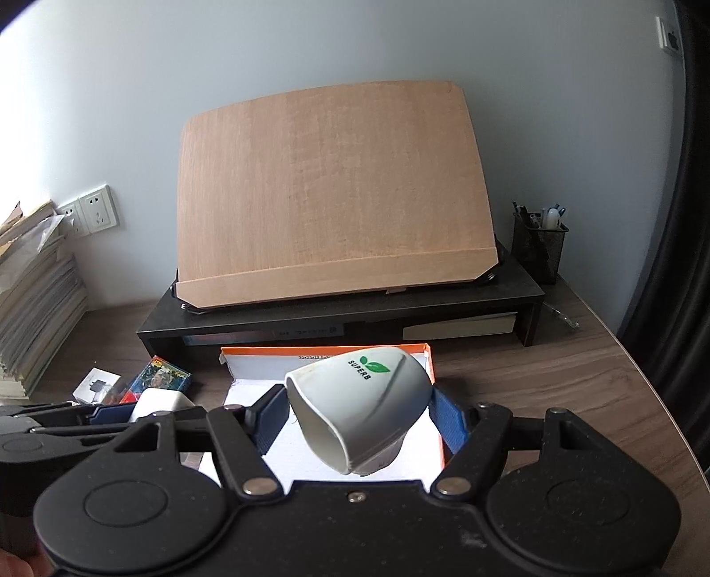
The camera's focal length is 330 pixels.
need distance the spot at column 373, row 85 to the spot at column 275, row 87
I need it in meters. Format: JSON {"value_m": 0.143}
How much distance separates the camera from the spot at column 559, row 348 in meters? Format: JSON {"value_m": 0.361}
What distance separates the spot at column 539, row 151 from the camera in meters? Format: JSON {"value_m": 0.437}
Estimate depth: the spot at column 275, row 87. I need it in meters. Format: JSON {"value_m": 0.386}
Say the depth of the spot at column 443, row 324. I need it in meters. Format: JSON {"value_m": 0.381}
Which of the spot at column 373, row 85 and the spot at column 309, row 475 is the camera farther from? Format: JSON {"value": "spot at column 373, row 85"}
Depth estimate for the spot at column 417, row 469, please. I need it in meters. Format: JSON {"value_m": 0.261}
